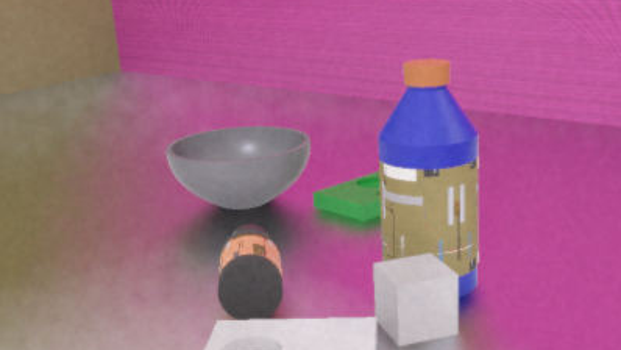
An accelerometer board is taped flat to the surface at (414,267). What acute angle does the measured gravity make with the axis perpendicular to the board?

0 degrees

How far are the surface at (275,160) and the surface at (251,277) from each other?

21cm

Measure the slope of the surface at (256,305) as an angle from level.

90 degrees

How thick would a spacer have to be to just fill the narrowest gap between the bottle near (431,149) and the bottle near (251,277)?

7cm

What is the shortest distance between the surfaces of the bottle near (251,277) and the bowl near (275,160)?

11cm

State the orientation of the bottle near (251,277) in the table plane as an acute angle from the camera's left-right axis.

86 degrees

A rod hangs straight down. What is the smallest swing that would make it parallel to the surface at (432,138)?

33 degrees

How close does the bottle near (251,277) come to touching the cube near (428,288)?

6cm

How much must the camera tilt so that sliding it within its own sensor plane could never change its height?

74 degrees

